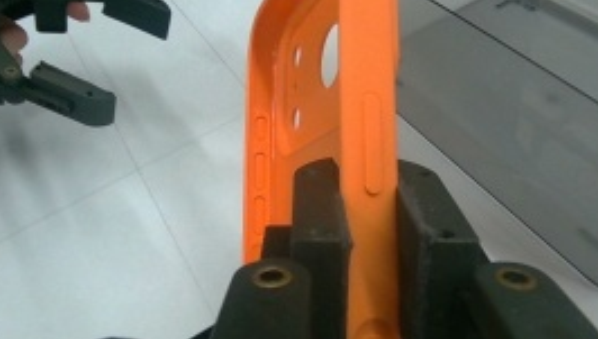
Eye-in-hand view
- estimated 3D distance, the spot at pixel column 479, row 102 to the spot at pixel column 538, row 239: 7.9cm
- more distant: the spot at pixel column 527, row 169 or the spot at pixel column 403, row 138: the spot at pixel column 403, row 138
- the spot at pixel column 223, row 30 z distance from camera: 40.5cm
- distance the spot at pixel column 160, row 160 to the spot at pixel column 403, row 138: 15.8cm
